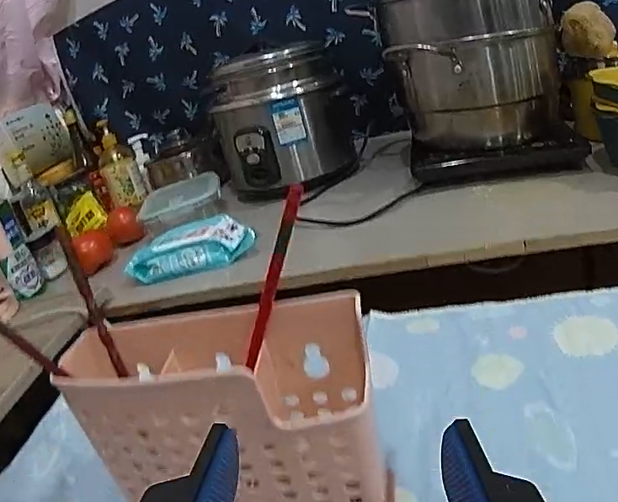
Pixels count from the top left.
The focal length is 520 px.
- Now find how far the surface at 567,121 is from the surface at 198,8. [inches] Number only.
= 31.8
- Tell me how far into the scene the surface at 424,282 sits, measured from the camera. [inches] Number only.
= 24.6
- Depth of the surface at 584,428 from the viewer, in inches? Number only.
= 12.5
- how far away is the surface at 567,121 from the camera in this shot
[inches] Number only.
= 33.2
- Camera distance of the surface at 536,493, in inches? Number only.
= 3.3
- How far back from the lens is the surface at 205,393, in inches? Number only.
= 9.9
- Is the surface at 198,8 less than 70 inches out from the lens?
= yes
